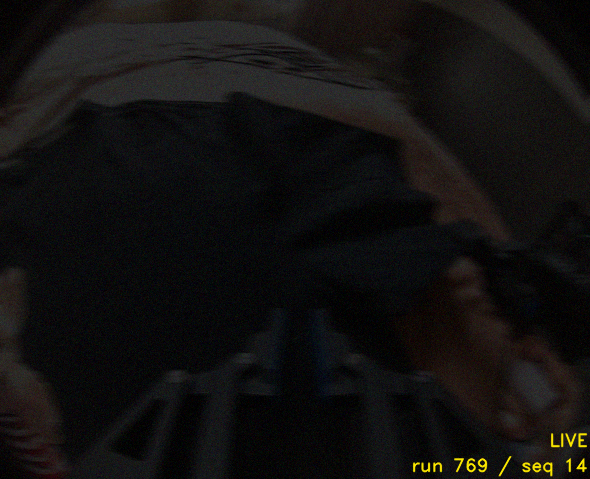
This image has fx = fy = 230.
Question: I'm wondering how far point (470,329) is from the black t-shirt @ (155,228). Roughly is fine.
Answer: Approximately 275 mm.

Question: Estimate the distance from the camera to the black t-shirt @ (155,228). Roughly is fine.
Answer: Approximately 117 mm.

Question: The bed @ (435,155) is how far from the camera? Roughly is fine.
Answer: Approximately 265 mm.

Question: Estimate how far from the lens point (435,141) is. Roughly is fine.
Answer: Approximately 414 mm.

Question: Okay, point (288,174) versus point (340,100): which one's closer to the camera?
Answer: Point (288,174).

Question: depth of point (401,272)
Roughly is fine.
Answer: Approximately 126 mm.

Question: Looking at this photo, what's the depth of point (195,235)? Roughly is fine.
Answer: Approximately 124 mm.

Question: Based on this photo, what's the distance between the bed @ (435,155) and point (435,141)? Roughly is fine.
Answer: Approximately 230 mm.

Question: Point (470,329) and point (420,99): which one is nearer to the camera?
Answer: Point (470,329).

